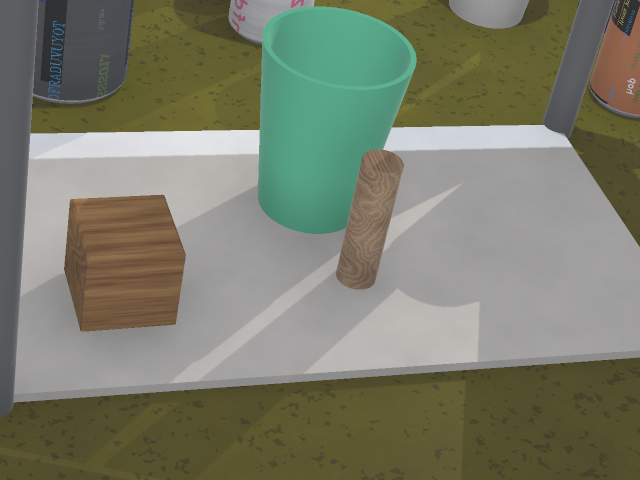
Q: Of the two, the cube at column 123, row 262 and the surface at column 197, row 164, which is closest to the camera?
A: The cube at column 123, row 262.
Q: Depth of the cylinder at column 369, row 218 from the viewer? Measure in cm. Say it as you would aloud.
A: Seventy-six centimetres.
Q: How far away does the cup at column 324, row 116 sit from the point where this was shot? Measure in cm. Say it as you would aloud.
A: Seventy-six centimetres.
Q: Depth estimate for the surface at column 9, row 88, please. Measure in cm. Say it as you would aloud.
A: Fifty-eight centimetres.
